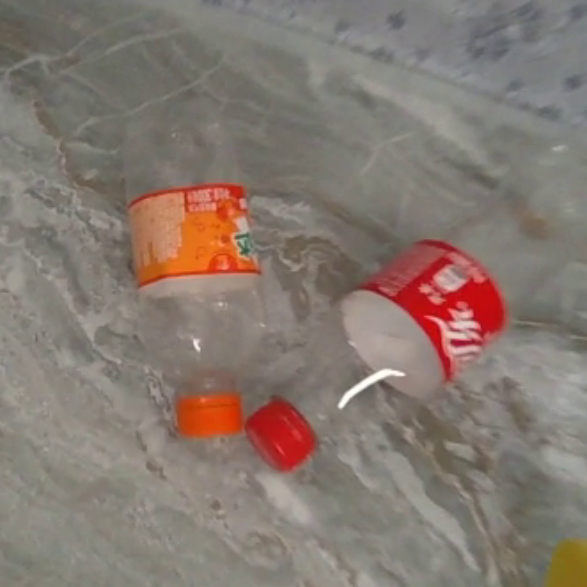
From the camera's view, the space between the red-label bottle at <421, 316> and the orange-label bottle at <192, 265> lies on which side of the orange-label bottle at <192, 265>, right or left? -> right
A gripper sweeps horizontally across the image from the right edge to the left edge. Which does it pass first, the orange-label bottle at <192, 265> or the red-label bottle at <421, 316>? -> the red-label bottle
